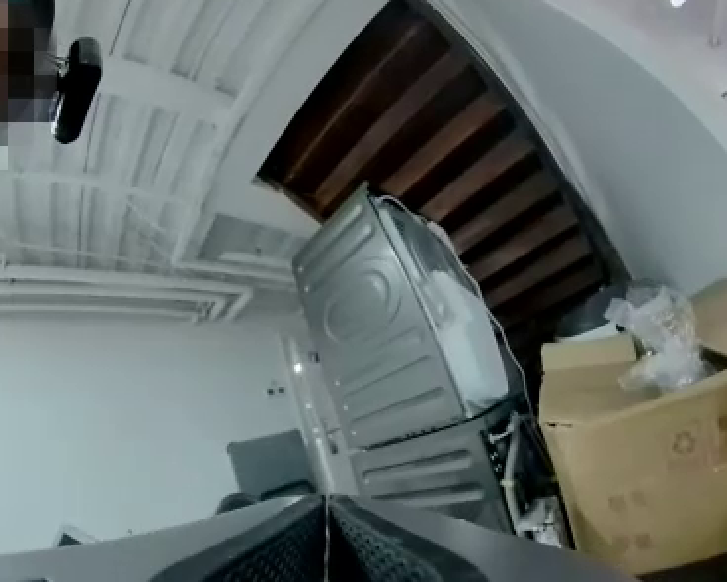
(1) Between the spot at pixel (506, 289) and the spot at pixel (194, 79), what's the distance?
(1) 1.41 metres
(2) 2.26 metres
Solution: 2
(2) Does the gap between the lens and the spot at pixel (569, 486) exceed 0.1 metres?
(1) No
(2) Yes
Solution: 2
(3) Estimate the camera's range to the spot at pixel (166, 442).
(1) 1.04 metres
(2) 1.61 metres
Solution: 2
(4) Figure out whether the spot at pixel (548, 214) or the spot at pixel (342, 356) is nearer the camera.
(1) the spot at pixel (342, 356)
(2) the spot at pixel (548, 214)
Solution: 1
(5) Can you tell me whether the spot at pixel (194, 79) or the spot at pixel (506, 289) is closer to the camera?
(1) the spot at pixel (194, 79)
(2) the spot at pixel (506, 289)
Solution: 1
